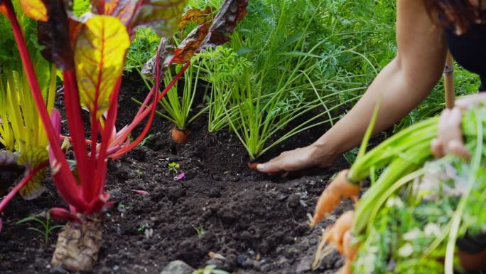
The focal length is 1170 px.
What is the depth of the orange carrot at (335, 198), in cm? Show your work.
Opposite edges: (314, 212), (360, 185)
True size: about 6.7 cm
Size in the image = sqrt((360 - 314)^2 + (212 - 185)^2) = 53 px
Distance = focal length * true size / size in the image = 1170 * 6.7 / 53 = 147.9 cm
